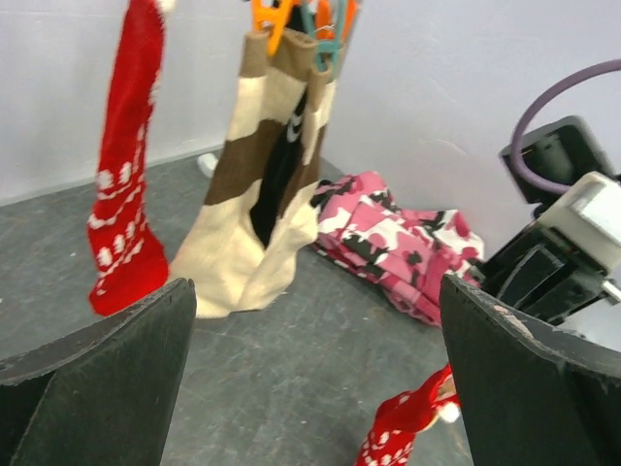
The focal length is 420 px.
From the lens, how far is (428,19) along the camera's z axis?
0.73 m

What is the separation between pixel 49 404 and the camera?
0.226 feet

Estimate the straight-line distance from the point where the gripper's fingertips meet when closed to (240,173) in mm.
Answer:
196

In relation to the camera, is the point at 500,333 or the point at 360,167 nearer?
the point at 500,333

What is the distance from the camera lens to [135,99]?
0.21m

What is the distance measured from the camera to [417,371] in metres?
0.57

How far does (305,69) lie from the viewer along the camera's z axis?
290mm

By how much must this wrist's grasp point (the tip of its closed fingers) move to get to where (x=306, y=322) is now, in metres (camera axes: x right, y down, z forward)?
(-0.008, 0.105, 0.430)

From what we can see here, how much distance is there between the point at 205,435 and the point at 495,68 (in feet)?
2.25

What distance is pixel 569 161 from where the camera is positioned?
33.2 cm

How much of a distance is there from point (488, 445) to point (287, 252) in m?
0.35

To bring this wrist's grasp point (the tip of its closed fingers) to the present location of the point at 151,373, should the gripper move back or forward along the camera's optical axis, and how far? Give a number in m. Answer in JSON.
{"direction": "back", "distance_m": 0.040}

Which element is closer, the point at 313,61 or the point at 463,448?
the point at 313,61

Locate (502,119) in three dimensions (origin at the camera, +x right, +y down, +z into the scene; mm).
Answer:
(328, -193, 707)

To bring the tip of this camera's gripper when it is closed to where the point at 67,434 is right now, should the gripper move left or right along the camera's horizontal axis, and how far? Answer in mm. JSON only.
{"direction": "left", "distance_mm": 45}

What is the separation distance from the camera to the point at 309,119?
0.30 metres

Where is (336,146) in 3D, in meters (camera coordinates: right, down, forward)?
(0.058, -0.195, 0.942)

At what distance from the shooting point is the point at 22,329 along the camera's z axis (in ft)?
1.50

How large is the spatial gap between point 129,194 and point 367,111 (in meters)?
0.67

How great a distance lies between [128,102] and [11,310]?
1.261 feet

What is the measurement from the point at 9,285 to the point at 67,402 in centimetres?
51.7

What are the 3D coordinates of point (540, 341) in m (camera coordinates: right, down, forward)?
(0.048, 0.023, 0.086)

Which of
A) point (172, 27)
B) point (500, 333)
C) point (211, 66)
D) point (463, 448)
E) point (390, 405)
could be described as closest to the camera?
point (500, 333)

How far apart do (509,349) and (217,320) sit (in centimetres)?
48.4

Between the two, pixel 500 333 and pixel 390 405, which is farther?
pixel 390 405

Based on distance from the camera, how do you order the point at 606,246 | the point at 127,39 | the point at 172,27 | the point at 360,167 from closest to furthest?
the point at 127,39
the point at 606,246
the point at 172,27
the point at 360,167

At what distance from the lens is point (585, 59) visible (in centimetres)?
60.7
